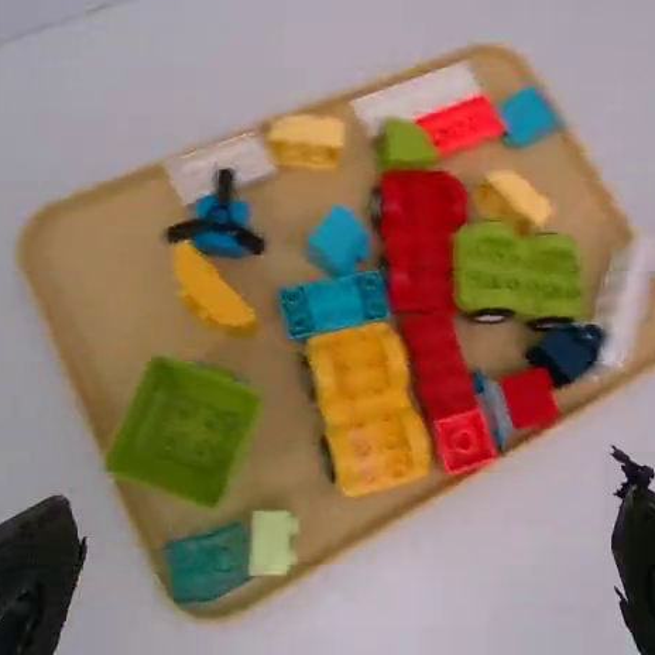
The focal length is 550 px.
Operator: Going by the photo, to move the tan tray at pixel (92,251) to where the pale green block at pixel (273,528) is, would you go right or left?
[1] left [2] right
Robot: [2]
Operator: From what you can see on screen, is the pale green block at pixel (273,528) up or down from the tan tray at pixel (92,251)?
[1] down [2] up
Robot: [1]
